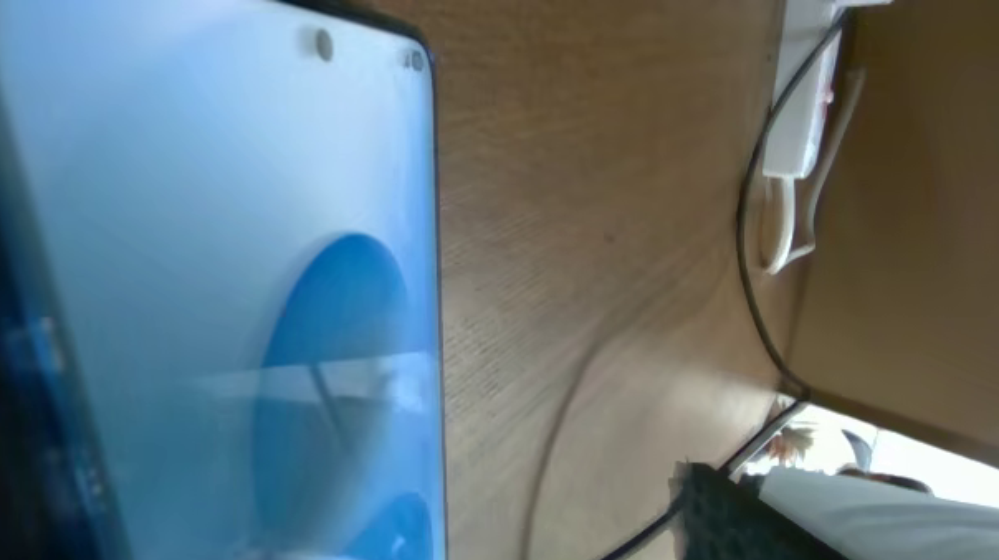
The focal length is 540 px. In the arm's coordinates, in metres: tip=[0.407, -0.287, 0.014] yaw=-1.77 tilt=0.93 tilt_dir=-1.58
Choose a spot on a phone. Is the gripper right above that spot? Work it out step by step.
Phone: pixel (205, 230)
Where the gripper would land: (387, 435)
Offset right in the picture ≈ -0.031 m
Offset up in the picture ≈ 0.047 m
Picture right, in the arm's axes = (cos(yaw), sin(yaw)) = (cos(-1.77), sin(-1.77)) = (-0.198, -0.980)
Picture up, in the arm's axes = (-sin(yaw), cos(yaw)) = (0.980, -0.198)
Move = offset right × picture right + offset up × picture up = -0.031 × (-0.198, -0.980) + 0.047 × (0.980, -0.198) = (0.052, 0.021) m
New position = tip + move = (0.407, -0.287) + (0.052, 0.021) = (0.459, -0.266) m
Length of the move = √(0.052² + 0.021²) = 0.056 m
Lined up (within 0.02 m)? 0.056 ≥ 0.02, so no
